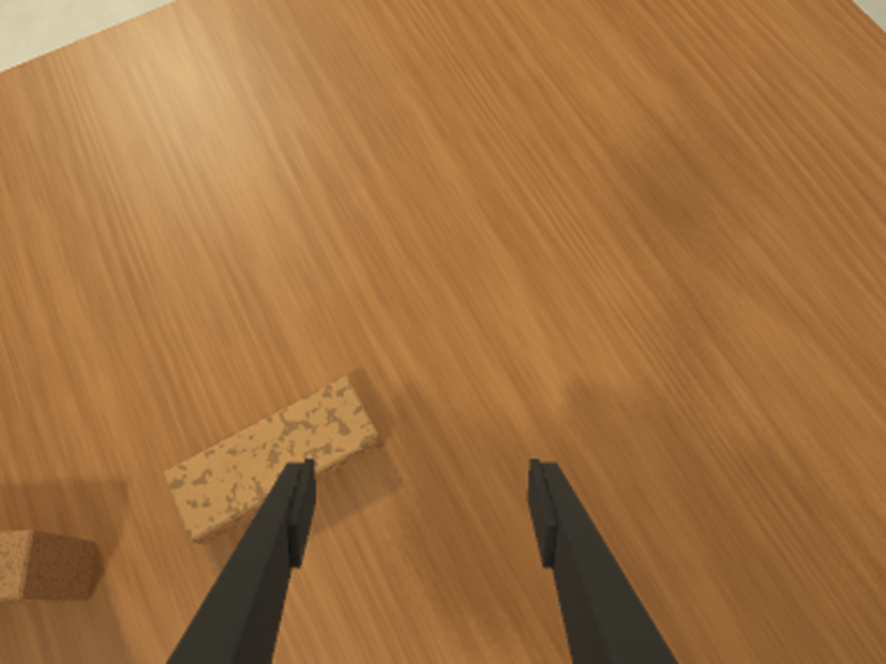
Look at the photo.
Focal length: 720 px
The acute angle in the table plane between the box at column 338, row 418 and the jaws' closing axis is 29 degrees.
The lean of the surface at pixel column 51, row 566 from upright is 0 degrees.
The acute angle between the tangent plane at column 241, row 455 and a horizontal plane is 0 degrees.
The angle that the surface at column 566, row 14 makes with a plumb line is 90 degrees.
